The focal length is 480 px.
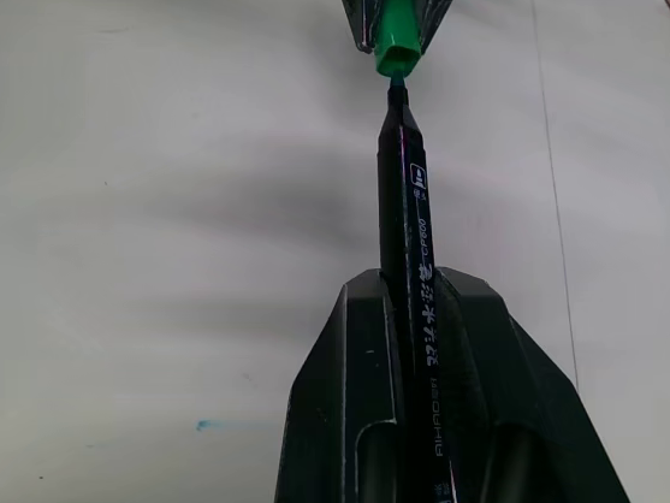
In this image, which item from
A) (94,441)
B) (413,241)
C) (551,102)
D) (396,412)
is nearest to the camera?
(396,412)

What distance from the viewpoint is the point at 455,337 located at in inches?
2.85

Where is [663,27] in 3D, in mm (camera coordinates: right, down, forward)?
(289, -198, 416)

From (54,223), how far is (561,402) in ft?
0.536

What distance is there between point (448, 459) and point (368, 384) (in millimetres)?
24

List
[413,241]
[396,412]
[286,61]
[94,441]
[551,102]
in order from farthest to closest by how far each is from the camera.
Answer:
[551,102] > [286,61] > [94,441] > [413,241] > [396,412]

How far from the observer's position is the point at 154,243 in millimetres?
173

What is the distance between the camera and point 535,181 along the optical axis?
285 mm

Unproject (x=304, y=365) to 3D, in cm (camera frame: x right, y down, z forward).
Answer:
(-0.4, 1.7, 7.0)

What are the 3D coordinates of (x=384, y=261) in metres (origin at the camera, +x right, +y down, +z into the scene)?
(0.010, 0.002, 0.097)

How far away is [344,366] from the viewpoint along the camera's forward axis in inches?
2.54

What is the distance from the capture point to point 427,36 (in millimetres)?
120

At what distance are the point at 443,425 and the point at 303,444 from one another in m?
0.028

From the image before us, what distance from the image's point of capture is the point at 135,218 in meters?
0.173

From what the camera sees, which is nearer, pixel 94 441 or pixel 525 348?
pixel 525 348

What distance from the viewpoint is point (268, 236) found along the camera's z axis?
0.192m

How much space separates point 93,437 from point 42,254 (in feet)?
0.204

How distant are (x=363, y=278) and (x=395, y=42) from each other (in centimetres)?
6.0

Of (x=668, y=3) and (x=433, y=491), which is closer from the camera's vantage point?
(x=433, y=491)

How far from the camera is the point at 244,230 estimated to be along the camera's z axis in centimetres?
18.9

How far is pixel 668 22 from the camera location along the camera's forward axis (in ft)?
1.389

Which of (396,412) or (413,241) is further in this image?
(413,241)
